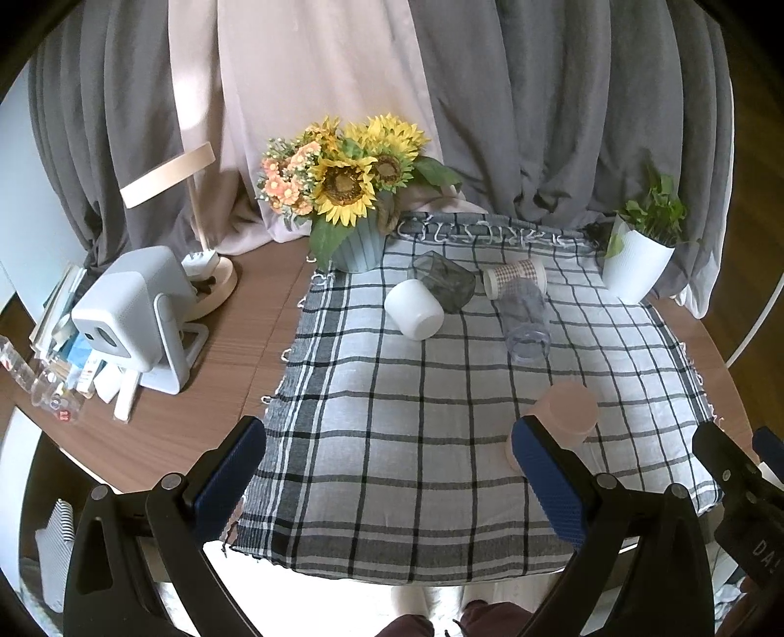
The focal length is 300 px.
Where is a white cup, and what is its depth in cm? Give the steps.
Position in the image: (415, 310)
Edge pixels: (397, 285), (432, 334)
Span in pixels = sqrt((432 - 397)^2 + (334 - 285)^2) = 60 px
True span: about 8.4 cm
Distance = focal length * true span / span in pixels = 300 * 8.4 / 60 = 42.0 cm
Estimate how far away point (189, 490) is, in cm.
6.1
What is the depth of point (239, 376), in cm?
40.0
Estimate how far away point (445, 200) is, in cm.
61.2
